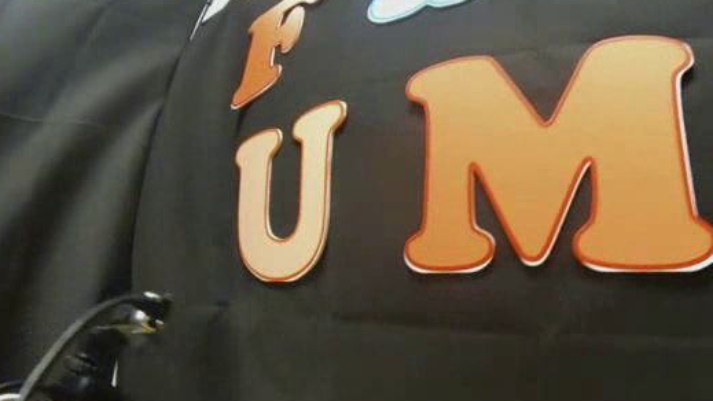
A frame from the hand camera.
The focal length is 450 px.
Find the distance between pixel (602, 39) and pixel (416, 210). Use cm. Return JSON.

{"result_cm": 32.6}

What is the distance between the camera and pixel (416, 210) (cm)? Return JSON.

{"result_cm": 53.0}

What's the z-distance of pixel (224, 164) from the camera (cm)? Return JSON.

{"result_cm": 86.5}

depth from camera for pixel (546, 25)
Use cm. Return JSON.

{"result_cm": 47.8}

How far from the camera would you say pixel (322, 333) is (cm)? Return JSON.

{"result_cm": 60.1}

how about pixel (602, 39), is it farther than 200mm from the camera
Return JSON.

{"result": true}

